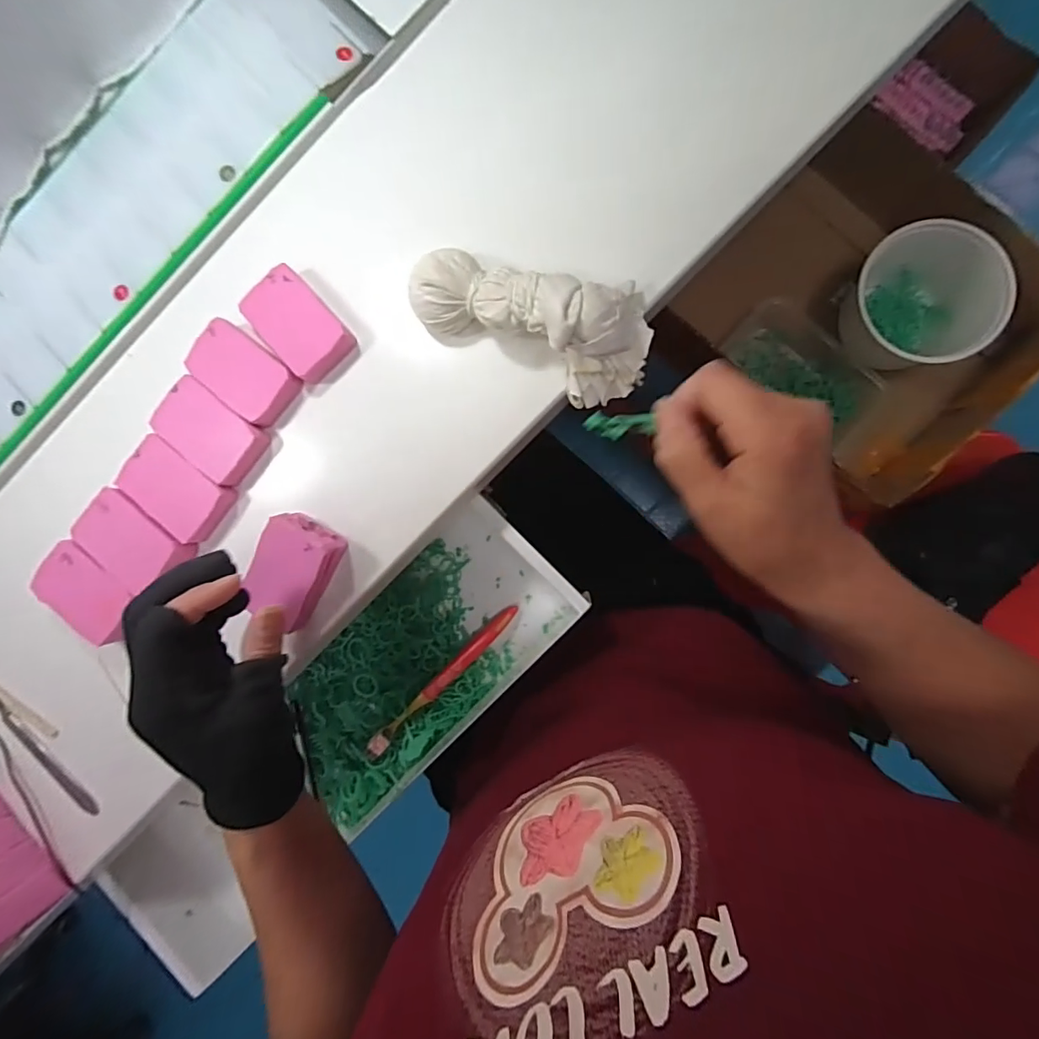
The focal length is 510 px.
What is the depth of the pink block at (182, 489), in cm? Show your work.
Edges: (126, 461), (218, 527)
Real size parallel to the image plane ≈ 7.9 cm
Size in pixels = √((218 − 126)² + (527 − 461)²) = 113 px
Distance = focal length × real size ÷ size in pixels = 510 × 7.9 ÷ 113 = 35.7 cm
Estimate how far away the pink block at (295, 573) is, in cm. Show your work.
Edges: (307, 515), (253, 611)
Real size parallel to the image plane ≈ 7.4 cm
Size in pixels = √((307 − 253)² + (611 − 515)²) = 110 px
Distance = focal length × real size ÷ size in pixels = 510 × 7.4 ÷ 110 = 34.3 cm
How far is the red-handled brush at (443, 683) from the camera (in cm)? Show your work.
Edges: (517, 605), (368, 755)
Real size parallel to the image plane ≈ 18.6 cm
Size in pixels = √((517 − 368)² + (755 − 605)²) = 211 px
Distance = focal length × real size ÷ size in pixels = 510 × 18.6 ÷ 211 = 45.0 cm
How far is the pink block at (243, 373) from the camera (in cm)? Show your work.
Edges: (198, 338), (286, 410)
Real size parallel to the image plane ≈ 7.8 cm
Size in pixels = √((286 − 198)² + (410 − 338)²) = 114 px
Distance = focal length × real size ÷ size in pixels = 510 × 7.8 ÷ 114 = 34.9 cm
